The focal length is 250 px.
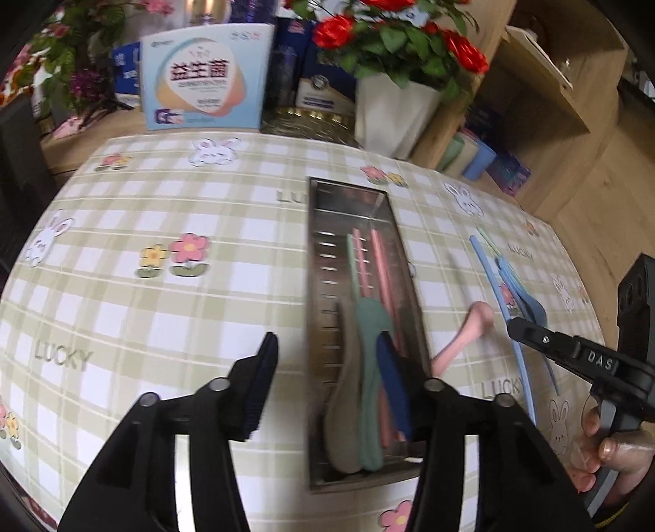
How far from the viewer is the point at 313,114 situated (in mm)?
548

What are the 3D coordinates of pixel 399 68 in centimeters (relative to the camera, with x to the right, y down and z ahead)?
(11.4, -31.5, 28.4)

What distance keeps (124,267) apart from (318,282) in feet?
0.653

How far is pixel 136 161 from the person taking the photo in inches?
11.28

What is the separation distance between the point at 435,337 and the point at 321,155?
0.318 meters

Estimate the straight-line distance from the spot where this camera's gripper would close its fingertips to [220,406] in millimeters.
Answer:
73

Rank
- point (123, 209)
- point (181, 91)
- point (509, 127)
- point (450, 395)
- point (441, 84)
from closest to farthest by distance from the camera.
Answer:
point (450, 395) → point (123, 209) → point (441, 84) → point (181, 91) → point (509, 127)

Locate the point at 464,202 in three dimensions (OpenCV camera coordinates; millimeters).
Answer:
(267, -135, 420)

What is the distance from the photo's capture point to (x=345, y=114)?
0.591m

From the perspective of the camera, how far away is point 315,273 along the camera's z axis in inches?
9.53

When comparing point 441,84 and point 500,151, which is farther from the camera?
point 500,151

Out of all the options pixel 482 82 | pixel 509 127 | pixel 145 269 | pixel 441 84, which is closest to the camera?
pixel 145 269

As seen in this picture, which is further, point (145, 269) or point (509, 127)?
point (509, 127)

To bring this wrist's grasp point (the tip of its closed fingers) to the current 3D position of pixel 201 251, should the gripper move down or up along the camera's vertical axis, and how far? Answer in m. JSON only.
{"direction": "up", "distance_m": 0.055}

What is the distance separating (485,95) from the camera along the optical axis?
54.5 cm

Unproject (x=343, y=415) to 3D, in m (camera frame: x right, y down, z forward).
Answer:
(0.012, 0.102, 0.158)

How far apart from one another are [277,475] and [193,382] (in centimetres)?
9.3

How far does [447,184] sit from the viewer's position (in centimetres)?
44.3

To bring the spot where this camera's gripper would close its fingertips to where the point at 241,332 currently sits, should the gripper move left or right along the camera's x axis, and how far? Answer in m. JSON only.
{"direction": "left", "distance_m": 0.068}

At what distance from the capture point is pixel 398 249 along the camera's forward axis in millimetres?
232

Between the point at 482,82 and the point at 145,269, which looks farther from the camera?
the point at 482,82

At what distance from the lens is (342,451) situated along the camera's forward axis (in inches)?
5.37

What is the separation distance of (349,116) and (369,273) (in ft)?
1.746

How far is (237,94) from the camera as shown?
38.2cm

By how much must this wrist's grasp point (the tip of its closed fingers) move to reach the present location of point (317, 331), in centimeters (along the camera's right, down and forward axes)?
(-0.7, 1.5, 7.7)

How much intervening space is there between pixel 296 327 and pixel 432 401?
0.151m

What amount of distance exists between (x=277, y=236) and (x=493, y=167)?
30.12 inches
